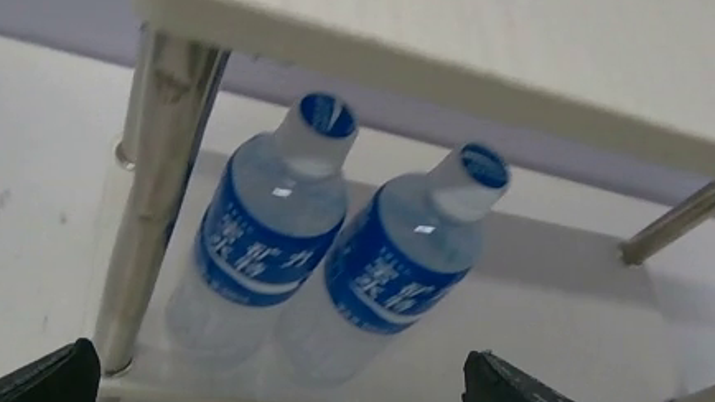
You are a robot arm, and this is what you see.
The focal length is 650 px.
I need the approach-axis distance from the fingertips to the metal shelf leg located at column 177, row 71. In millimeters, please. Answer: Approx. 87 mm.
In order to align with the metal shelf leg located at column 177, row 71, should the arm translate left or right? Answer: Pretty sure it's left.
